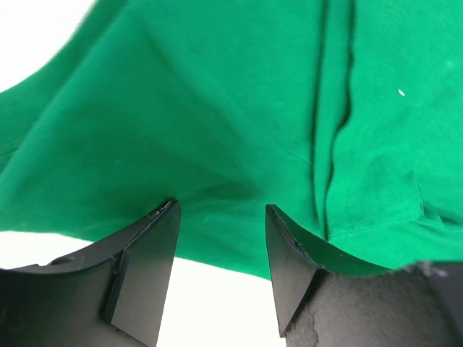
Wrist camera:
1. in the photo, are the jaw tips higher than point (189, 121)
no
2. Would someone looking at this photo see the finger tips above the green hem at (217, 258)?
yes
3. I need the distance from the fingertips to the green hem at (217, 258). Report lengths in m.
0.045
